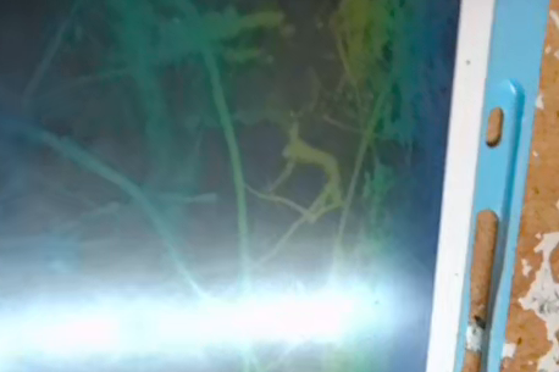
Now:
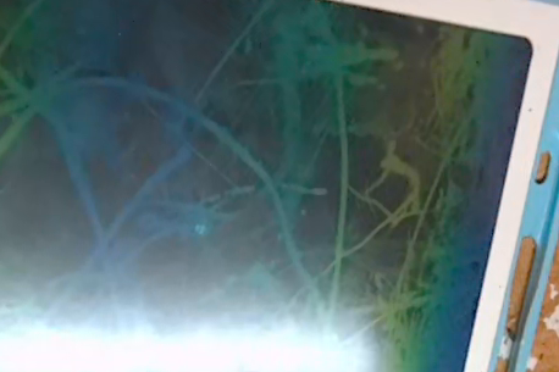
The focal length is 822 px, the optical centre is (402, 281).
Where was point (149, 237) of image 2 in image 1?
out of view
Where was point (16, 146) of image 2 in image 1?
out of view
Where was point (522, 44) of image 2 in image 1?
out of view
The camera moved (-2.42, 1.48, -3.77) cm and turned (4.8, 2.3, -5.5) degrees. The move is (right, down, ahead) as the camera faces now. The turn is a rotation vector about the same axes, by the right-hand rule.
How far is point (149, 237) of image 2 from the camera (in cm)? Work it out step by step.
Match in image 1: out of view, so can't triangulate
Depth by eye ≈ 18.5 cm
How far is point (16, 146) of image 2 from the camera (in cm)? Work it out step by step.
Match in image 1: out of view, so can't triangulate
Depth by eye ≈ 16.5 cm
